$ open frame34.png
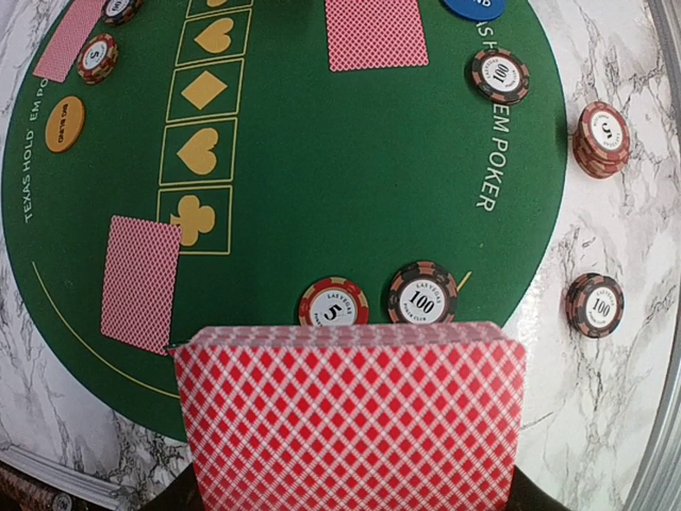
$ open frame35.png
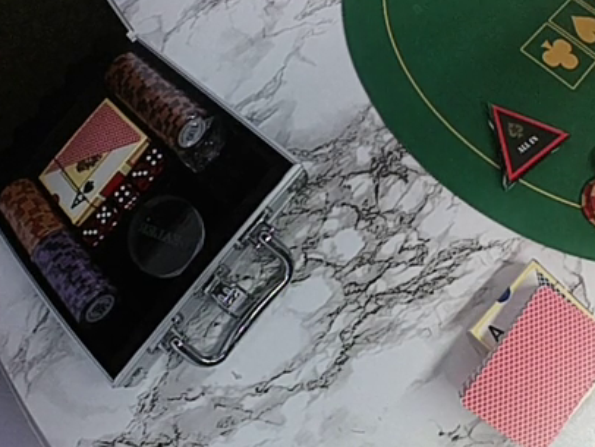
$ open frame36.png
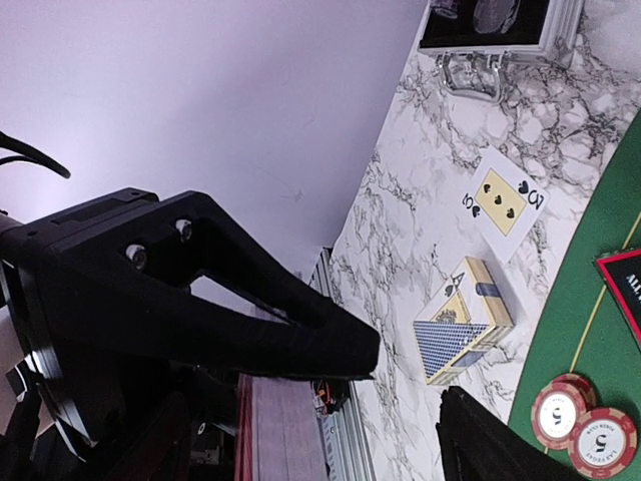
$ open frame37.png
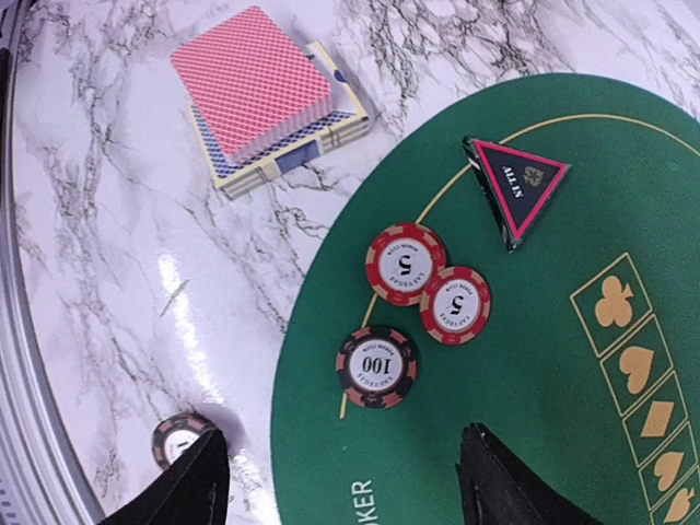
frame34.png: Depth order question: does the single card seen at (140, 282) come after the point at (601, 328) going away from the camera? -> yes
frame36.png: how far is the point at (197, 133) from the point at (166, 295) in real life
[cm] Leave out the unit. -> 51
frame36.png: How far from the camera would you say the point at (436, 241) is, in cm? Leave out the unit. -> 32
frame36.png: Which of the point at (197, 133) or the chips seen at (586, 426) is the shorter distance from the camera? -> chips seen at (586, 426)
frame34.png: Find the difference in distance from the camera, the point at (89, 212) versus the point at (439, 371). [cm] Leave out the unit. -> 17
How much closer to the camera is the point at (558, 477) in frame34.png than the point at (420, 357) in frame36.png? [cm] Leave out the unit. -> 11
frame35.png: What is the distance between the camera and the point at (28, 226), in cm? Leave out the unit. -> 36
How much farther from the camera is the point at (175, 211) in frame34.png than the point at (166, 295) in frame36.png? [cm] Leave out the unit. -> 15
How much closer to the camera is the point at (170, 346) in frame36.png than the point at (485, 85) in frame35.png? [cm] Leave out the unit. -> 29
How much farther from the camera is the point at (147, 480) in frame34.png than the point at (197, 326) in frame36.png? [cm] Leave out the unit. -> 16
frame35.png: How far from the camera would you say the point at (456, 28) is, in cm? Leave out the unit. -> 38
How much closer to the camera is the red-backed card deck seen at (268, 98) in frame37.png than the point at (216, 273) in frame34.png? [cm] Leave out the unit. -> 3
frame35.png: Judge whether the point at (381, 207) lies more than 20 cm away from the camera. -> yes
